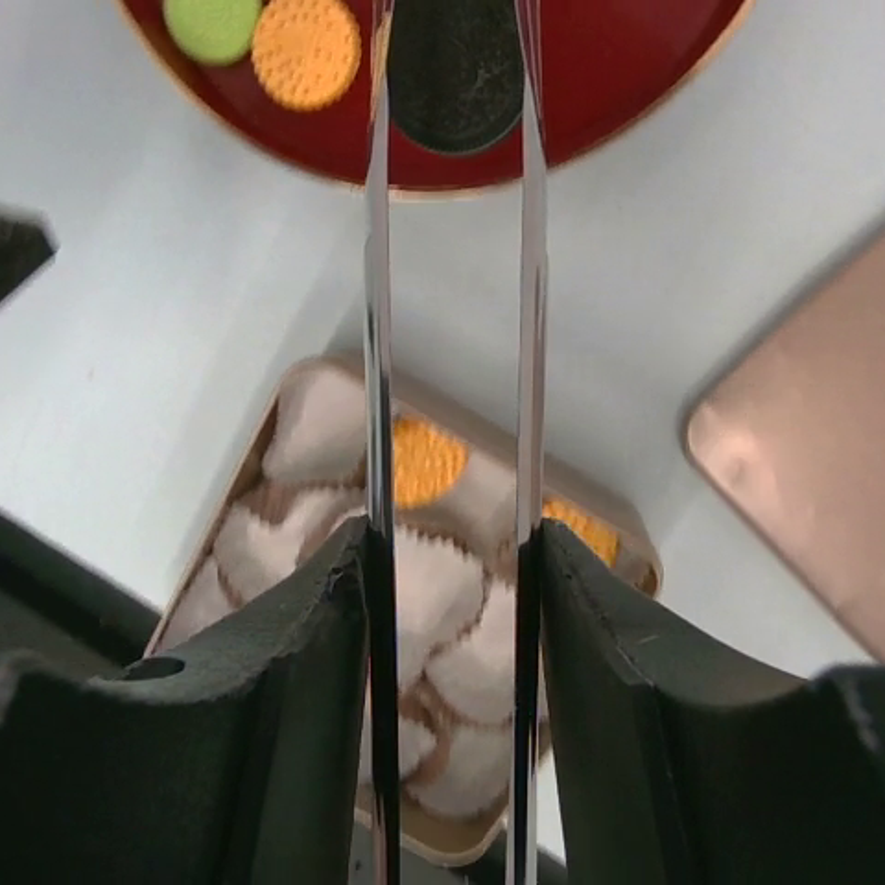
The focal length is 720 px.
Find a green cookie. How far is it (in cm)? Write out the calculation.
Position in the image: (209, 28)
Endpoints: (170, 32), (253, 32)
Size in the image = 253 − 170 = 83 px
Real size ≈ 3.8 cm
Distance = focal length × real size / size in the image = 720 × 3.8 / 83 = 33.0 cm
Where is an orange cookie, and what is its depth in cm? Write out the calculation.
Position in the image: (303, 37)
Endpoints: (253, 56), (358, 56)
Size in the image = 358 − 253 = 105 px
Real size ≈ 4.7 cm
Distance = focal length × real size / size in the image = 720 × 4.7 / 105 = 32.2 cm
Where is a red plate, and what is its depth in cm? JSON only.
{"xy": [620, 56], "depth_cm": 30.7}
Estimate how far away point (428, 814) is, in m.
0.36
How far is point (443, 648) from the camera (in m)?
0.35
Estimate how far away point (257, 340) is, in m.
0.35
